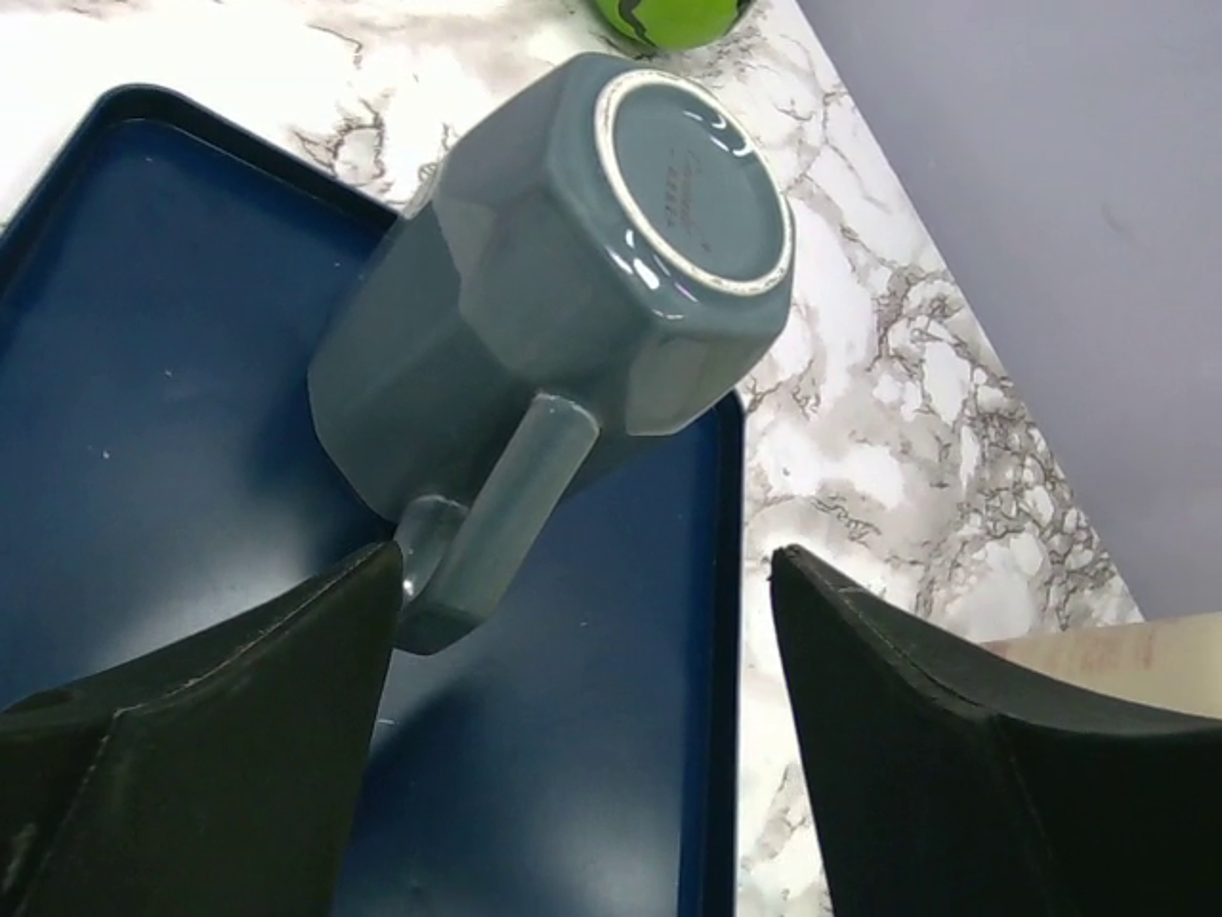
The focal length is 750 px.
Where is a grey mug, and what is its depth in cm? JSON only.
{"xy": [554, 270], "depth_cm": 12.1}
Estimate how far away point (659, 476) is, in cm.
26.1
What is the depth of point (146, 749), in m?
0.07
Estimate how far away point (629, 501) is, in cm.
25.0
